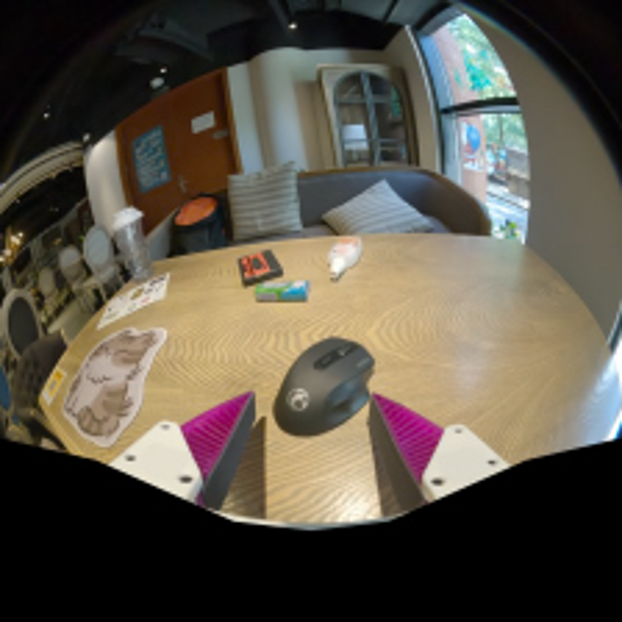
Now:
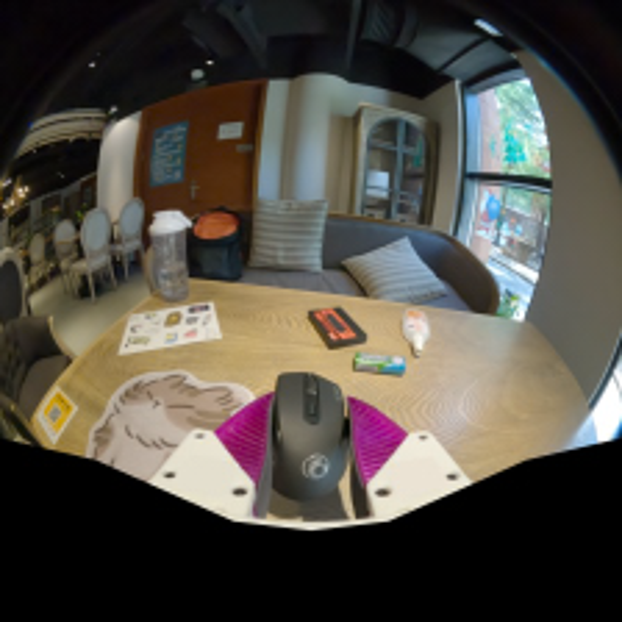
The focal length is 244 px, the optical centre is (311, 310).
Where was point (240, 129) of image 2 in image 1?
[212, 118]
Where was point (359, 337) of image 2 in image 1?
[275, 271]
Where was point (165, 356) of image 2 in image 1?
[123, 321]
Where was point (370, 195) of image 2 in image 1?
[350, 149]
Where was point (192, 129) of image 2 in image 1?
[167, 131]
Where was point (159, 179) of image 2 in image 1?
[148, 183]
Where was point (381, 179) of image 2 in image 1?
[357, 131]
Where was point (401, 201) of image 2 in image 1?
[383, 148]
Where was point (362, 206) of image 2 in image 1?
[344, 161]
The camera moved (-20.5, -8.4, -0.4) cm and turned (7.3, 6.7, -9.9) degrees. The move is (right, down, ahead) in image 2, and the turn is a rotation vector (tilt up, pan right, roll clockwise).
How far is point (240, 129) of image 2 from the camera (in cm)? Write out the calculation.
In image 1: (212, 118)
Lens distortion: too large to triangulate
Estimated depth ~ 220.6 cm
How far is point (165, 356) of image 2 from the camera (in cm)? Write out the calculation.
In image 1: (123, 321)
Lens distortion: too large to triangulate
Estimated depth ~ 36.9 cm
